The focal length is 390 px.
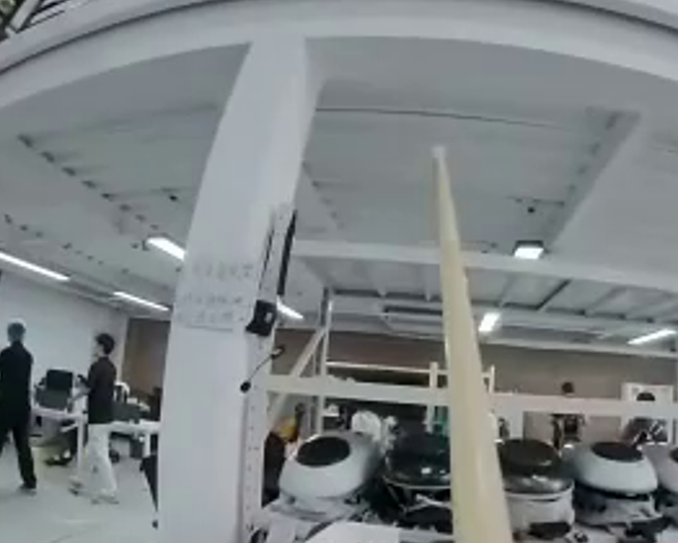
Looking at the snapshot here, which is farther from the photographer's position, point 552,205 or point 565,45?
point 552,205

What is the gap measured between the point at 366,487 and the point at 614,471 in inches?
31.26

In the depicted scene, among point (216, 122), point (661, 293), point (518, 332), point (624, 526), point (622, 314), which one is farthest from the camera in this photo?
point (518, 332)

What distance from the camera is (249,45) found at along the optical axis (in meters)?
1.512

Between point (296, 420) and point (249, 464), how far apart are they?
5.575 meters

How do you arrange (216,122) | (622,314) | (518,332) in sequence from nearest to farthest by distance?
(622,314) → (216,122) → (518,332)

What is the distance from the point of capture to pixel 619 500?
80.9 cm

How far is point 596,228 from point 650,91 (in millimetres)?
1815

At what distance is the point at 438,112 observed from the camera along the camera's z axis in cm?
203.9

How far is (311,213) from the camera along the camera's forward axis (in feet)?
11.076

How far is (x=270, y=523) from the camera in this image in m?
1.037

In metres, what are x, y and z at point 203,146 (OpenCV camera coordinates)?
(-0.911, -0.831, 2.737)

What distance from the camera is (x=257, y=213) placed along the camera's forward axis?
1.275 m

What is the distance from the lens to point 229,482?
1.093m

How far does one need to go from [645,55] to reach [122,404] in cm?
648.8

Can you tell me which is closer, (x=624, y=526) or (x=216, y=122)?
(x=624, y=526)

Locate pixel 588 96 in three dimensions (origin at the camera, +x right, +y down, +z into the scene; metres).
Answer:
(0.927, -0.759, 1.341)

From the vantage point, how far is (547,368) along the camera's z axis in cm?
492.0

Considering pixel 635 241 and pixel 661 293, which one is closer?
pixel 661 293

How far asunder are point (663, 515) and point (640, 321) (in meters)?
1.003

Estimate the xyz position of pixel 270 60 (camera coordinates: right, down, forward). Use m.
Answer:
(-0.273, -0.752, 1.440)

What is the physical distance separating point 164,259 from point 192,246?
4.225 meters

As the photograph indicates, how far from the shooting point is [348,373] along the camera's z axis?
5.750 metres
